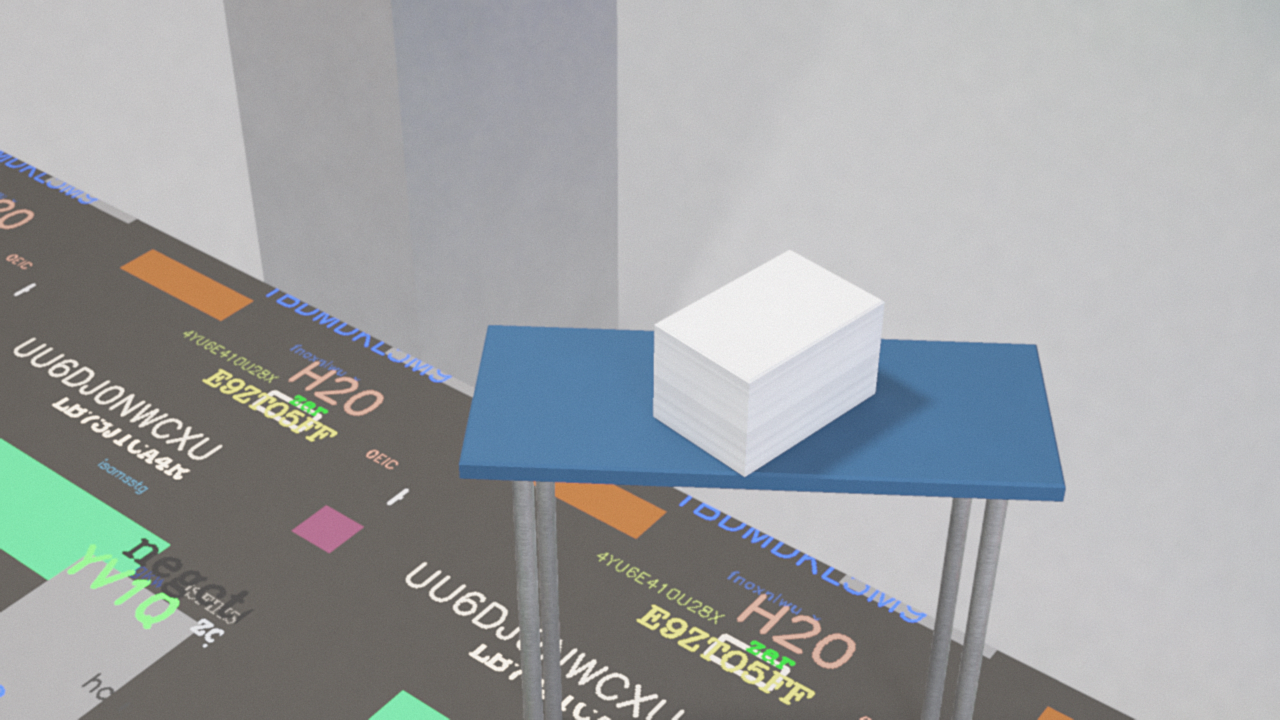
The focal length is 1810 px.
[INFO] pixel (292,622) z-depth: 33.1 inches.
[INFO] camera-to-block at (766,360) distance: 23.1 inches.
[INFO] pixel (94,45) distance from viewpoint: 107.5 inches.
[INFO] depth difference (pixel (1146,371) farther than pixel (341,203)): 17.6 inches.
[INFO] pixel (94,45) / the block at (766,360) distance: 92.9 inches.
[INFO] pixel (649,348) distance from viewpoint: 26.0 inches.
